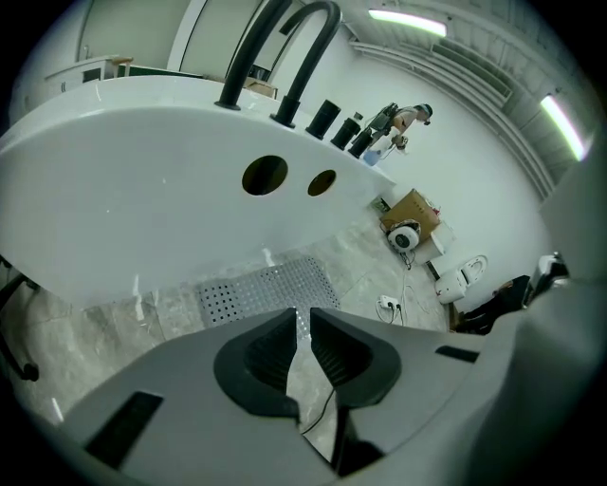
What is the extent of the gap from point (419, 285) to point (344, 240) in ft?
4.256

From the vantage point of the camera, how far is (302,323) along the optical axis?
58.2 centimetres

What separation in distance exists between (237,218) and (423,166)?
2905mm

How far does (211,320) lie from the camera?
422 mm

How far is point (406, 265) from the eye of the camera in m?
1.532

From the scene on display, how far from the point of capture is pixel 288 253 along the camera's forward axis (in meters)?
0.770

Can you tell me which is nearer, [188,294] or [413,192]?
[188,294]

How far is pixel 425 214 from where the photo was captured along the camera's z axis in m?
1.462

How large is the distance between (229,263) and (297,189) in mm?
385

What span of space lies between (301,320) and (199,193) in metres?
0.601

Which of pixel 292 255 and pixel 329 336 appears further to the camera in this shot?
pixel 292 255

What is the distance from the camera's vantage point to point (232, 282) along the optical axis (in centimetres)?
53.5

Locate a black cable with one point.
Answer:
(321, 416)

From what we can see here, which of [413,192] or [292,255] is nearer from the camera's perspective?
[292,255]

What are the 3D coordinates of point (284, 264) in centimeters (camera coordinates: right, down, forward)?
(-9.4, 11.7, 71.4)

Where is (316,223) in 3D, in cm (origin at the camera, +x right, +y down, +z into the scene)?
(6.5, -8.4, 66.8)

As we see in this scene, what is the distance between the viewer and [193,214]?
251 millimetres

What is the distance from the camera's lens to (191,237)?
0.298 metres
